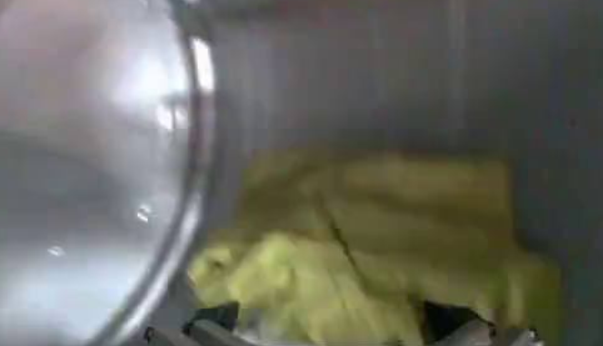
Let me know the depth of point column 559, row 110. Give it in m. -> 0.306 m.
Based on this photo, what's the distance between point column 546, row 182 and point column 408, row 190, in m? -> 0.104 m.
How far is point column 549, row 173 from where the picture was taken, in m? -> 0.312 m.
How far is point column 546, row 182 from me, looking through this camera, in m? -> 0.314 m.
